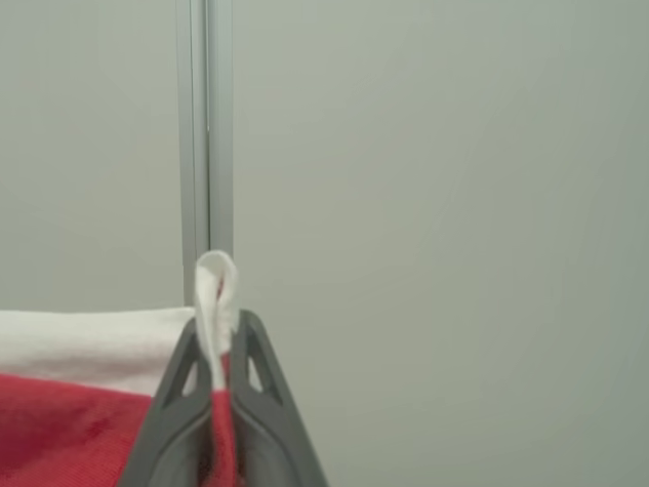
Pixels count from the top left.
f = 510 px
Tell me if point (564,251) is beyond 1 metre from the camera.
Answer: No.
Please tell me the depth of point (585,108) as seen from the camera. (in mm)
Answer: Estimated at 642 millimetres.
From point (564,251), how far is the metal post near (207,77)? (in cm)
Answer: My estimate is 47.9 centimetres.
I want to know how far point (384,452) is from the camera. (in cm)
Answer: It's 67.5 centimetres away.
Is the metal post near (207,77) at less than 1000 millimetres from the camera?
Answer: Yes.
